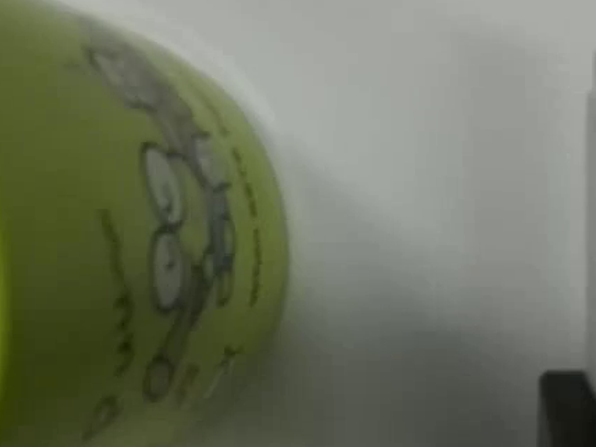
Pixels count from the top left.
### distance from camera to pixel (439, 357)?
188 millimetres.

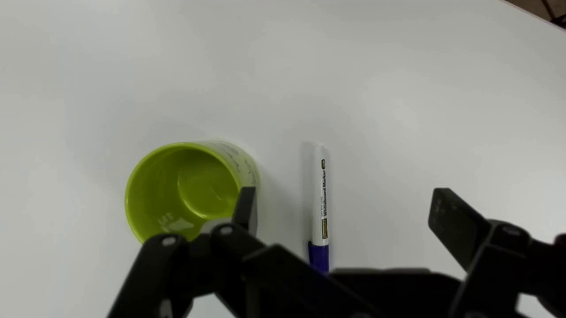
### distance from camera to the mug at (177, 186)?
298 millimetres.

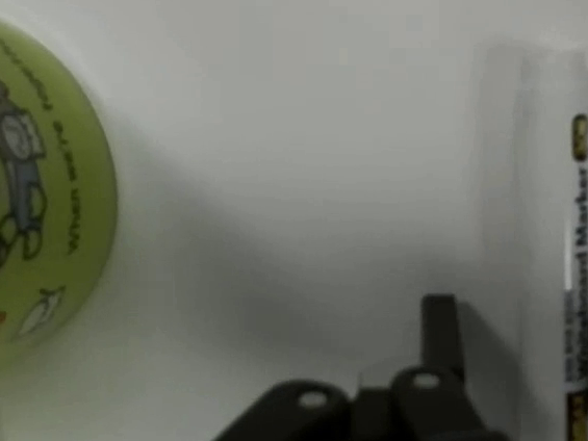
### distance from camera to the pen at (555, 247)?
155 millimetres.

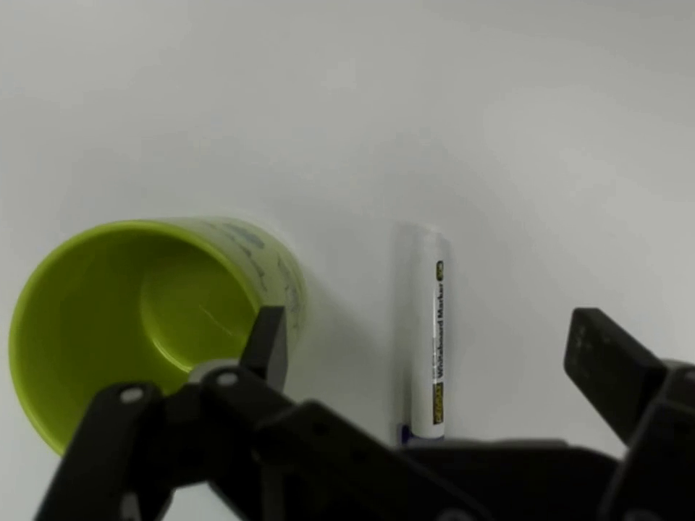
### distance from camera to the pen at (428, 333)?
242 millimetres.

